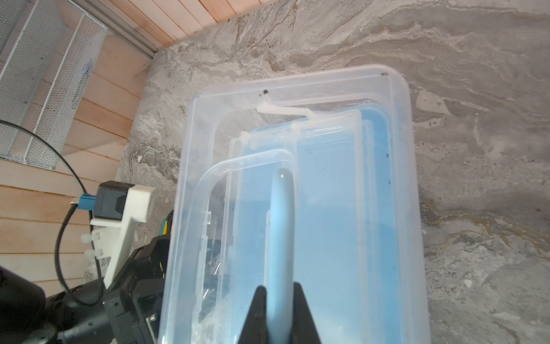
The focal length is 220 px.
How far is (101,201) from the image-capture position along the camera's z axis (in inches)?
8.07

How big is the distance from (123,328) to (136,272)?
0.053 meters

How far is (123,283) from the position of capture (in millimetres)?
206

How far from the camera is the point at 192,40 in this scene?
1.805ft

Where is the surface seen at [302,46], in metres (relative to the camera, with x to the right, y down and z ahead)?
(0.042, -0.186, 0.351)

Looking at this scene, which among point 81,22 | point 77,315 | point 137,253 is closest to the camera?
point 77,315

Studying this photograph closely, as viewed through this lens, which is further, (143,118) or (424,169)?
(143,118)

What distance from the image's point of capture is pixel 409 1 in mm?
275

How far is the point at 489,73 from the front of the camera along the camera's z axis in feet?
0.705

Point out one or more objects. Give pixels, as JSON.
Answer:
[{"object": "blue handle", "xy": [281, 217]}, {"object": "clear lid", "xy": [197, 169]}]

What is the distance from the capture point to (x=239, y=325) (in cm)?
18.7

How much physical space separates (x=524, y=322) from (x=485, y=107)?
167mm

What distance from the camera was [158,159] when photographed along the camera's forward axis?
0.499 m

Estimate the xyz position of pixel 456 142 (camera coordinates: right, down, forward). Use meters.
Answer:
(0.174, -0.026, 0.215)

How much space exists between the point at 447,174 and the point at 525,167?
0.168ft

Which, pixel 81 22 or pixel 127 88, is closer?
pixel 81 22

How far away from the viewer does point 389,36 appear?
0.912ft

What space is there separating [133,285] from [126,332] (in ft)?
0.133
